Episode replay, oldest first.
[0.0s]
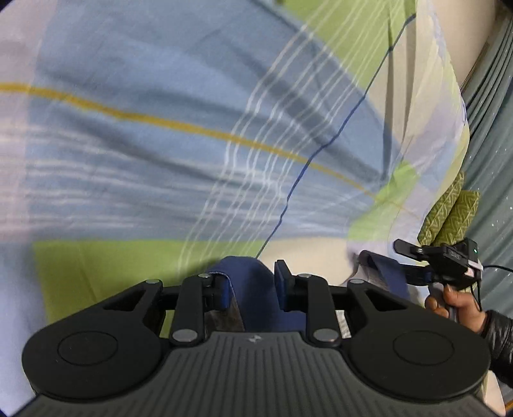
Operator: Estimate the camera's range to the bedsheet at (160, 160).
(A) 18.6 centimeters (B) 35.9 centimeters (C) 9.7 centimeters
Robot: C
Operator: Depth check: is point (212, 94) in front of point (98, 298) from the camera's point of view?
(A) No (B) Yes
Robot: B
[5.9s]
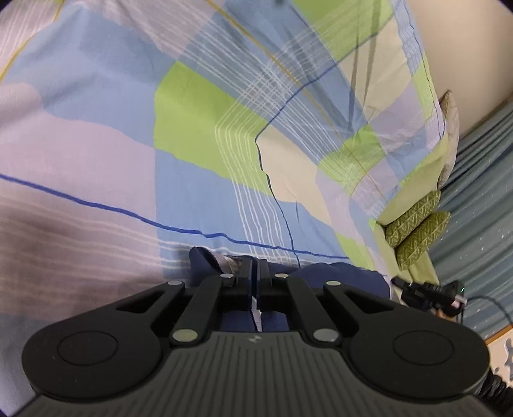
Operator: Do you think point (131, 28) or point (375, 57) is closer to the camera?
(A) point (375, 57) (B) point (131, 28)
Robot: B
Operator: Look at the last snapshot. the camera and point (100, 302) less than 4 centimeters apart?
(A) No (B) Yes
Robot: A
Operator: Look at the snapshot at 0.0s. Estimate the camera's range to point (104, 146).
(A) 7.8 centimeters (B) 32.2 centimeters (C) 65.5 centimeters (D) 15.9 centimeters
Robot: A
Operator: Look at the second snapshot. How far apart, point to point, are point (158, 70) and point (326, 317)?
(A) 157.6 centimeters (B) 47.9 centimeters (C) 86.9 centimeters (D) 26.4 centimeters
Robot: D
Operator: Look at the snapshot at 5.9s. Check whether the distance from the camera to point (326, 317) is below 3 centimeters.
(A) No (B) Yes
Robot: A
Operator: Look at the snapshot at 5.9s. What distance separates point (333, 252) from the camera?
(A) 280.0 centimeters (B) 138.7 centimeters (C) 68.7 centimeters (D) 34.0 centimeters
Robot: D
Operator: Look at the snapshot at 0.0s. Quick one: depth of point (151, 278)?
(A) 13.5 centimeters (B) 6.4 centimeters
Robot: A
